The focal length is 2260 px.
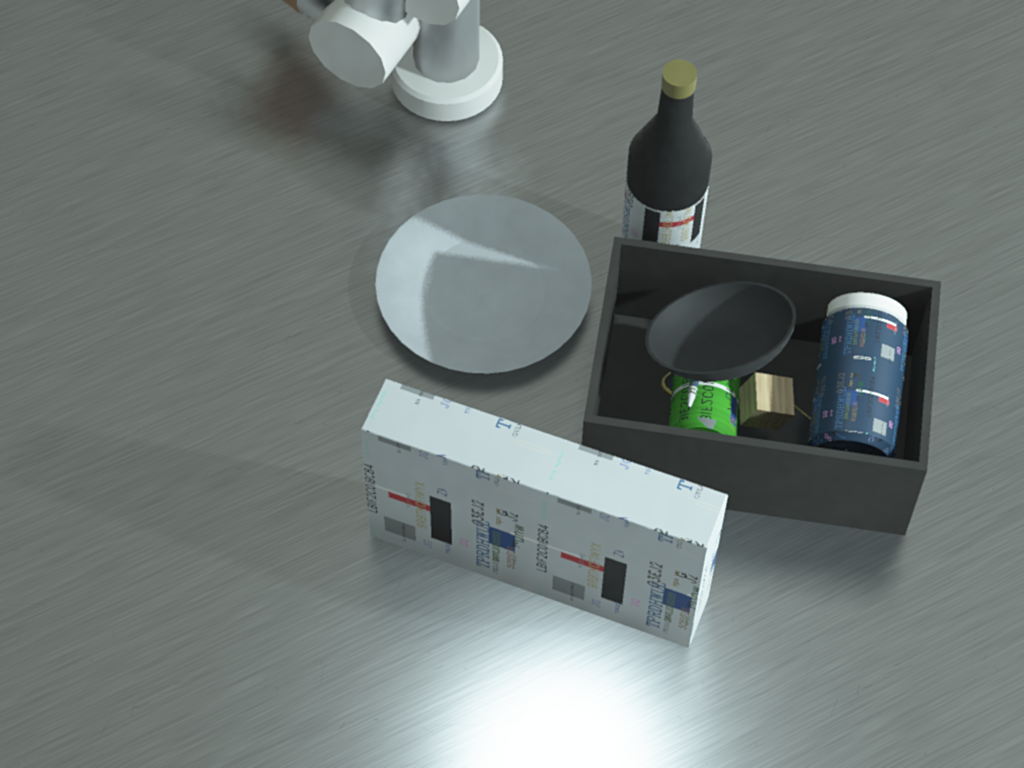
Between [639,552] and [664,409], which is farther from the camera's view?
[664,409]

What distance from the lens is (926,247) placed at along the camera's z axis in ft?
7.275

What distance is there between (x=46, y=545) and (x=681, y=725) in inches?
23.29

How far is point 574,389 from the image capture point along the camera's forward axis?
2127mm

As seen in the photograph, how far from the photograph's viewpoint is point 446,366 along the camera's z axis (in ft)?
6.948

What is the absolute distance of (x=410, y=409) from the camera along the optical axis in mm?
1891

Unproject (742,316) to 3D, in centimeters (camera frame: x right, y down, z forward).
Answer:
(21.0, -6.2, 205.8)

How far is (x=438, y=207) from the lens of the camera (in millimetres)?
2215

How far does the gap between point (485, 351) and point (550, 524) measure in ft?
0.953

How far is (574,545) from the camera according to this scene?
1.909m

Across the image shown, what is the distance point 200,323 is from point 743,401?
0.526m

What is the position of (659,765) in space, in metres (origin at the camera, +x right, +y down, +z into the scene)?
(0.126, 0.326, 1.931)

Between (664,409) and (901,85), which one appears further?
(901,85)

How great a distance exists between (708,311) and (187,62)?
2.085 feet

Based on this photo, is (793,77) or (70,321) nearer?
(70,321)

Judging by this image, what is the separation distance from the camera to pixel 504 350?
2137mm

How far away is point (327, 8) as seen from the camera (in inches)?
86.34
